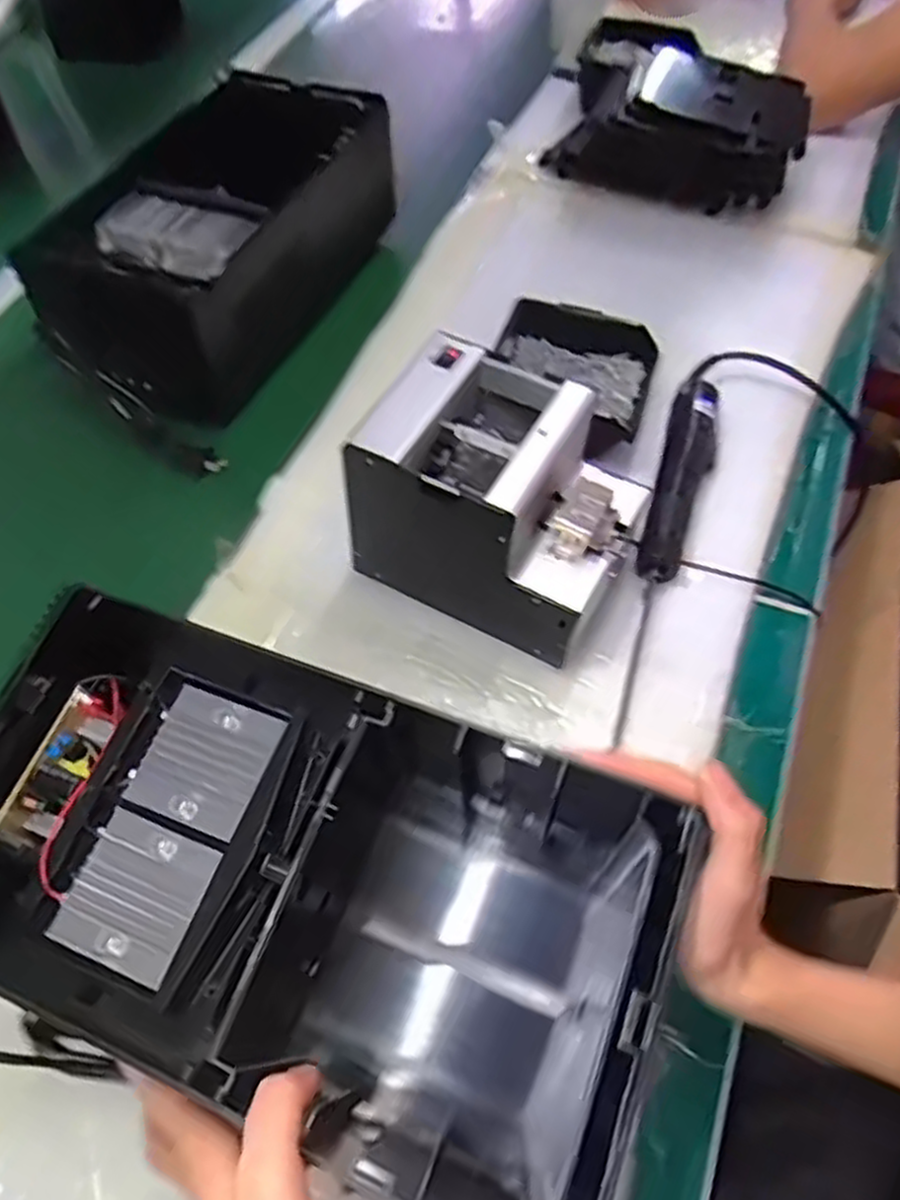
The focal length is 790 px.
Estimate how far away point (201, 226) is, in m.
0.698
